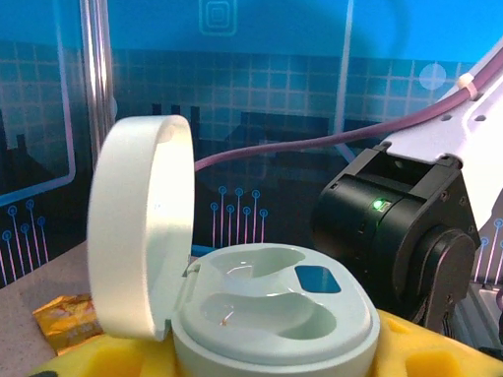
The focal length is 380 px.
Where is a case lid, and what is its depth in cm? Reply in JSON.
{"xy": [144, 189], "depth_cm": 5.3}
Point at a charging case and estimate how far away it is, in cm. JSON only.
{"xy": [273, 322], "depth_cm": 6.9}
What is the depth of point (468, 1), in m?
0.617
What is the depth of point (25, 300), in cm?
61.3
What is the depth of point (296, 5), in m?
0.680
